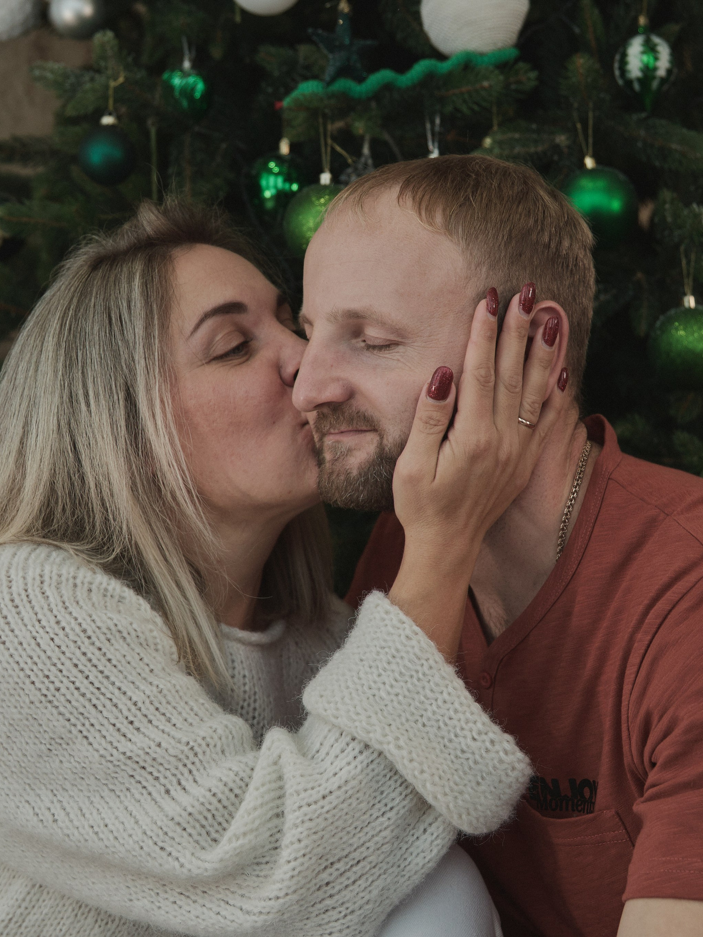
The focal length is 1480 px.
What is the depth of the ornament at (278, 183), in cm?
150.0
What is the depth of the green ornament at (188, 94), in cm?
174.0
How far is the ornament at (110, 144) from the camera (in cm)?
153.0
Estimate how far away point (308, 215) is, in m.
1.400
